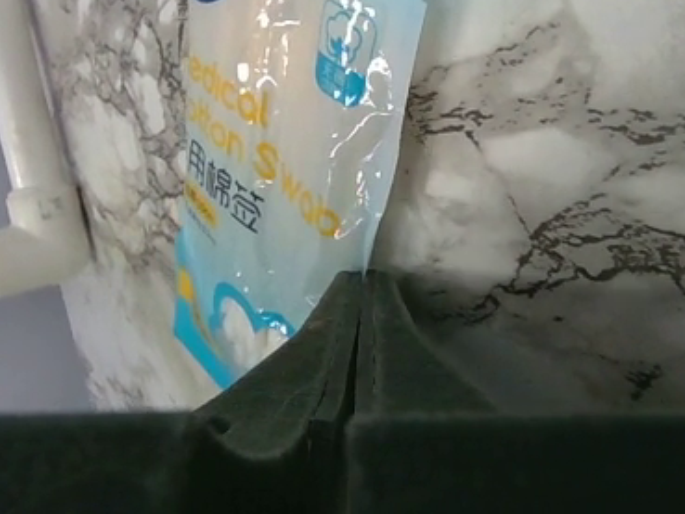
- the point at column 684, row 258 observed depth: 3.5 inches
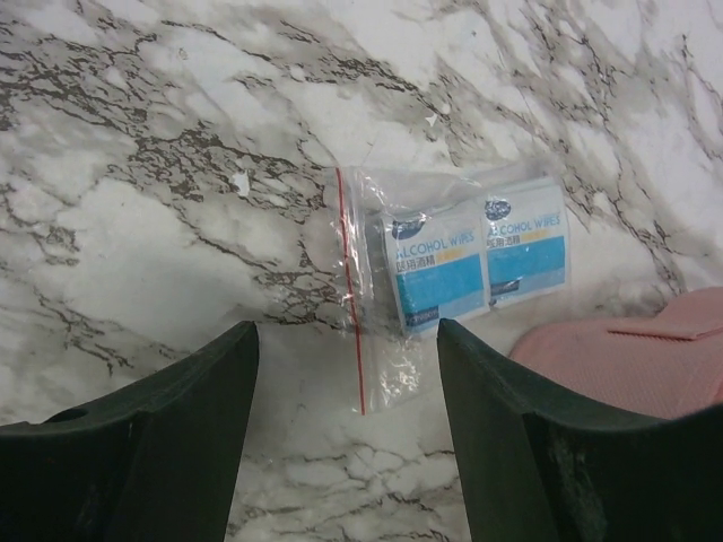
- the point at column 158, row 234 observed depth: 5.6 inches
